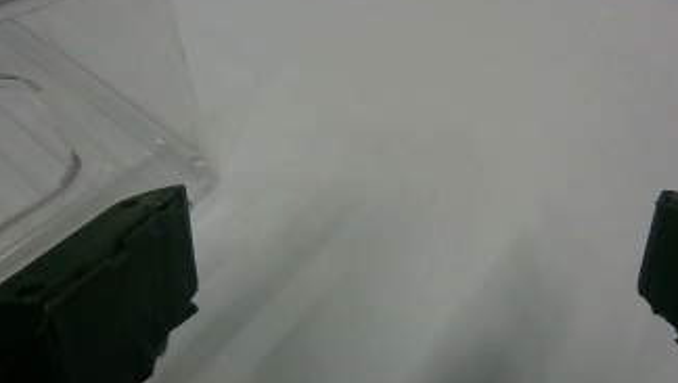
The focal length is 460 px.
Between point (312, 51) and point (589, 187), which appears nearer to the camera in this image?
point (589, 187)

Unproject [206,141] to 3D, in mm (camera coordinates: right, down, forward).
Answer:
(-46, -18, 163)

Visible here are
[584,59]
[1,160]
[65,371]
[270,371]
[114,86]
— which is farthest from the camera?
[584,59]

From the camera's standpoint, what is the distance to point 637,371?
0.12 meters

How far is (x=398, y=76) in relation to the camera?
18.8 centimetres

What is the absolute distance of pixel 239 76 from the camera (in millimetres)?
183

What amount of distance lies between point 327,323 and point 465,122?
95mm

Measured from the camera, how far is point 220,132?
166 millimetres

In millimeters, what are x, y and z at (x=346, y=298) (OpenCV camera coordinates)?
(2, 31, 132)

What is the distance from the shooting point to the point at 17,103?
0.17 m

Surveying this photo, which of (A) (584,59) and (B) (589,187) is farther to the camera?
(A) (584,59)

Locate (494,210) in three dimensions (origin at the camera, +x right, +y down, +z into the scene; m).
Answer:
(0.053, 0.006, 0.151)

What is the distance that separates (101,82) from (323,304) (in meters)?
0.12

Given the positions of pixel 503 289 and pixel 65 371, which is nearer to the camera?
pixel 65 371

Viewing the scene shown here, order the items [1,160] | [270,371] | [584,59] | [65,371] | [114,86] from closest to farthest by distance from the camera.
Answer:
[65,371] → [270,371] → [1,160] → [114,86] → [584,59]

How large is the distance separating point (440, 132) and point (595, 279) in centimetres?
7.4

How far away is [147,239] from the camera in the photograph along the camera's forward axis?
7.4 cm

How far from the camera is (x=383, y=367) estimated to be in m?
0.12

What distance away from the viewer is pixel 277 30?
7.93 inches

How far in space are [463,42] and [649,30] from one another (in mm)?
104

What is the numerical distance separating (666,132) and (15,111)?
0.814 ft

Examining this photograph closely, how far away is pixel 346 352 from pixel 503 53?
0.495 feet

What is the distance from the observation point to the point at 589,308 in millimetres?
132
